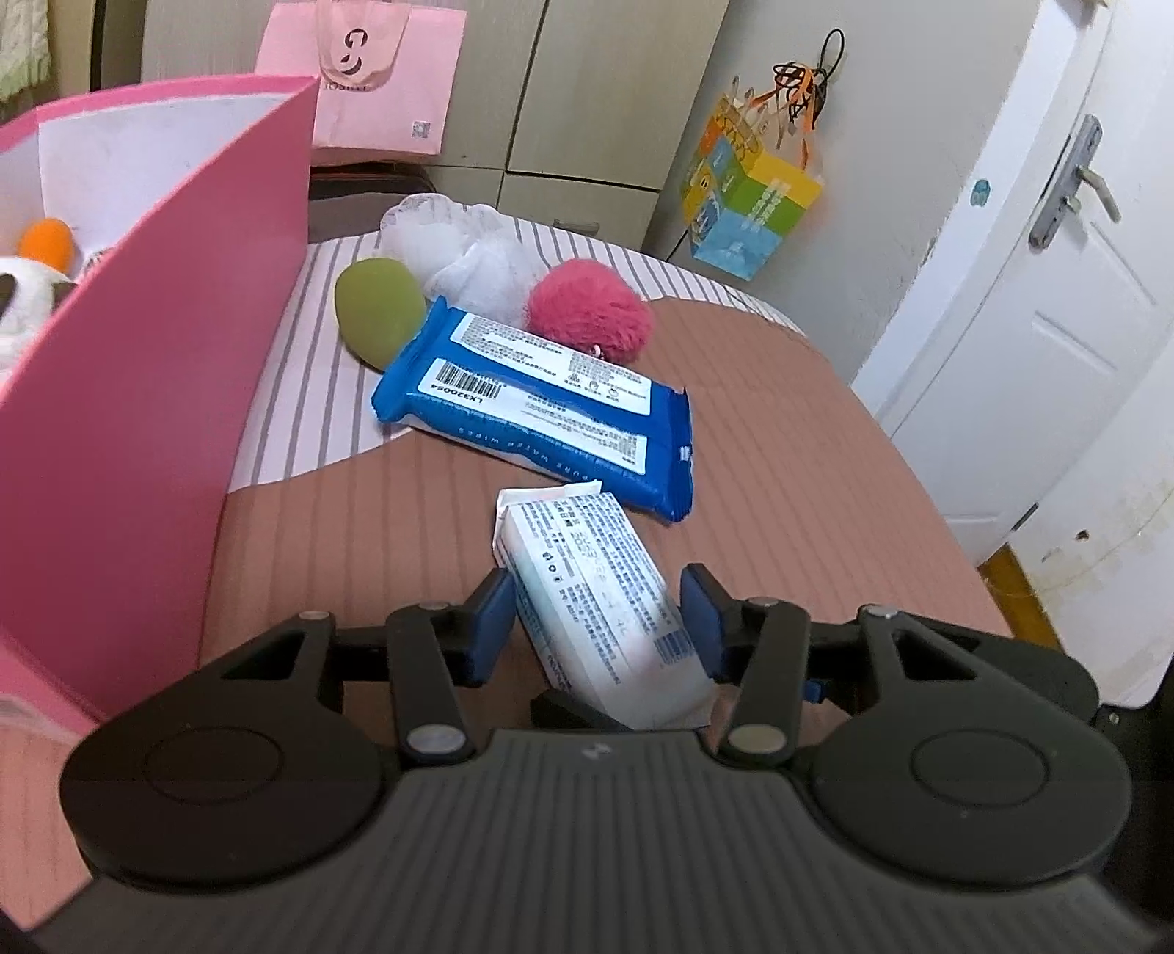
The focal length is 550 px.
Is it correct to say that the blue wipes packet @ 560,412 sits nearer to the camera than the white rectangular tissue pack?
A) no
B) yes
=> A) no
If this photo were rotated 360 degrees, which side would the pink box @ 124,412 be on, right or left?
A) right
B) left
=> B) left
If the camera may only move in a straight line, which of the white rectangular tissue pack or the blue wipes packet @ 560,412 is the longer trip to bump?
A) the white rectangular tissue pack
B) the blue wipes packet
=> B) the blue wipes packet
